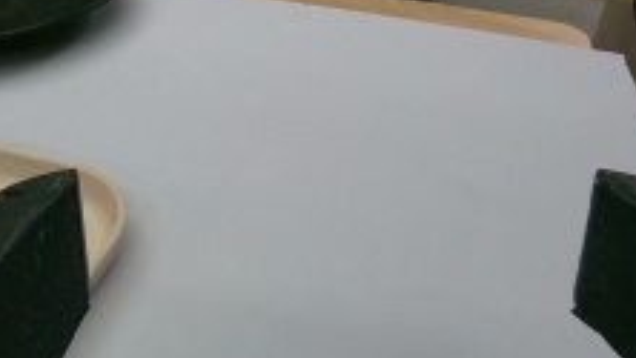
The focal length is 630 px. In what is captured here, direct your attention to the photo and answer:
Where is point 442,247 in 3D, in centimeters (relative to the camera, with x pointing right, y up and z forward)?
(4.6, -2.6, 23.7)

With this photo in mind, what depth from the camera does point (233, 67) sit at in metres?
0.337

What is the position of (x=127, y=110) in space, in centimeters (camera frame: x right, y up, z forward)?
(-9.1, 3.3, 29.2)

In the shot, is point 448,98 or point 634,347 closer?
point 634,347

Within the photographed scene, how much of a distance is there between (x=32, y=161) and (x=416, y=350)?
0.517 feet

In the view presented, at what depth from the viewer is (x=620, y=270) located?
93 mm

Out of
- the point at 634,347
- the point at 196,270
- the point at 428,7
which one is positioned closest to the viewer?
the point at 634,347

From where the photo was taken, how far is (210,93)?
1.025 feet

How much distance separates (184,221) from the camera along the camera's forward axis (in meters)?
0.234

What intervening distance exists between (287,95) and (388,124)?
0.053m

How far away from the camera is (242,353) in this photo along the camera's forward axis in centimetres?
19.0

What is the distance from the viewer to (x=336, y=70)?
34.6 cm

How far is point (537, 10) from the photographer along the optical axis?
4.742 ft

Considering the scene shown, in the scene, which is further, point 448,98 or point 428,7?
point 428,7

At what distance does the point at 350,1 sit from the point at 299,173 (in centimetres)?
25.5

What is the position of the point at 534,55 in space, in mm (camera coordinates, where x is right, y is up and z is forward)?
(130, 75, 383)

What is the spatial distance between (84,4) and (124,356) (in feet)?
0.786

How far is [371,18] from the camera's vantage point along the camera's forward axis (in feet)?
1.334

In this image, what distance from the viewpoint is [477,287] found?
0.732ft

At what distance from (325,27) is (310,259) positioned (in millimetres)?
205

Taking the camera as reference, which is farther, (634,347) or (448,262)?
(448,262)

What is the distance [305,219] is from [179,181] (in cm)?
5.5

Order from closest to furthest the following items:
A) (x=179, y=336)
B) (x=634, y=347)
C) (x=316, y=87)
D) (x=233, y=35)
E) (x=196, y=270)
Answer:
(x=634, y=347), (x=179, y=336), (x=196, y=270), (x=316, y=87), (x=233, y=35)
